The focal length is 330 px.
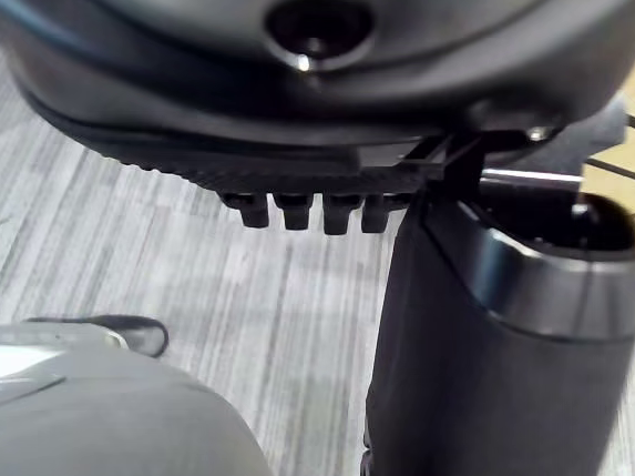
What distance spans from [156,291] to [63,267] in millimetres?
143

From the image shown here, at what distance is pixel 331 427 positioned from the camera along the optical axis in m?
0.52

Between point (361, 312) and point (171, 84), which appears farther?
point (361, 312)

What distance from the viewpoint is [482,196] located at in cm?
5.3

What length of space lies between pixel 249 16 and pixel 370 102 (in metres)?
0.02

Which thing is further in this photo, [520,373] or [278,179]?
[278,179]

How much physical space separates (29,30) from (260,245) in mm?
537

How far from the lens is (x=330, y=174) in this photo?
0.07m

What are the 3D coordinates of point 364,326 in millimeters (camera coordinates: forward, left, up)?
(576, -82, -158)

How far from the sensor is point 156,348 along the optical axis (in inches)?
18.89

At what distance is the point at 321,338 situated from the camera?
0.55 m

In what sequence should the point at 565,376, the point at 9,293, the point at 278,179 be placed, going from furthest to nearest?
the point at 9,293 → the point at 278,179 → the point at 565,376

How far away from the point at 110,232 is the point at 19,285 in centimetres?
14.6

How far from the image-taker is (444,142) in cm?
5.5

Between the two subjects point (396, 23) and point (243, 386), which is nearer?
point (396, 23)

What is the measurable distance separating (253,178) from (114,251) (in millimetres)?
550

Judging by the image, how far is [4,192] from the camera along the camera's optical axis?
0.52 meters

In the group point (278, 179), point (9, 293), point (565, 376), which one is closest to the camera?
point (565, 376)

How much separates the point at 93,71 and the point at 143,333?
1.681 feet

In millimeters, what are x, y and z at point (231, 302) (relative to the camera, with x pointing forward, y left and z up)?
(539, 143, -107)

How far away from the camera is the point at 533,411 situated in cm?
4.1

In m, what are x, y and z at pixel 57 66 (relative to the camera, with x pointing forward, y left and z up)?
(0.044, 0.034, 0.023)

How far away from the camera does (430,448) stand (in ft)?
0.17
